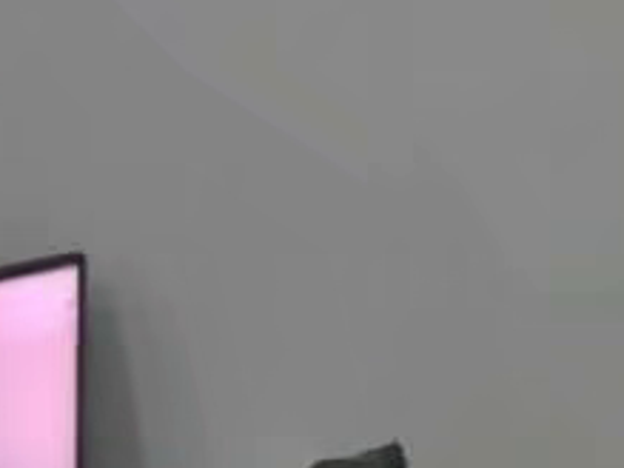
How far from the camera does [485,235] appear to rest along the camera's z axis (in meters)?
0.69

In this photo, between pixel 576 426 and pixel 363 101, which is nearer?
pixel 576 426

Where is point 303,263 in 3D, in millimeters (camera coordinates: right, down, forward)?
(-4, 23, 763)

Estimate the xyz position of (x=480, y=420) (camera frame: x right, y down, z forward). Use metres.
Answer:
(0.126, 0.141, 0.700)

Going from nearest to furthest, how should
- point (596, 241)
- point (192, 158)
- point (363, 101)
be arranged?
point (596, 241), point (363, 101), point (192, 158)

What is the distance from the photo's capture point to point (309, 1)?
754 mm

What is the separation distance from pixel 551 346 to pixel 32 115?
0.48 meters

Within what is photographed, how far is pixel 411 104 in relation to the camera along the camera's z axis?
2.354ft

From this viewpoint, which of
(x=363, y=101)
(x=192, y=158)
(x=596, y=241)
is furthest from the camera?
(x=192, y=158)

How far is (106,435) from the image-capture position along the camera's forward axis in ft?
2.78

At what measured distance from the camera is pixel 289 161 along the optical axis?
0.77m

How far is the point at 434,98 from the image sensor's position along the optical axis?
709 millimetres

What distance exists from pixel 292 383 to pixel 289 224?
12.6 centimetres

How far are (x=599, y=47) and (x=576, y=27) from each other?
0.074 feet

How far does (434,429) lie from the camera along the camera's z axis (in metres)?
0.72

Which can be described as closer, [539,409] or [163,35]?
[539,409]

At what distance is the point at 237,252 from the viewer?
0.79 m

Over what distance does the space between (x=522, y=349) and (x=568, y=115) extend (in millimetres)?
176

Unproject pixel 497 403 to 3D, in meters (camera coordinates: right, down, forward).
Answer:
(0.138, 0.127, 0.693)

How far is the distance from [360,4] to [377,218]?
164 mm

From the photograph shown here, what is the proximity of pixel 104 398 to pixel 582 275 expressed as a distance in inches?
16.54

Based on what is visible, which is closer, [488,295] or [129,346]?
[488,295]

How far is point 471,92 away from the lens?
695 mm
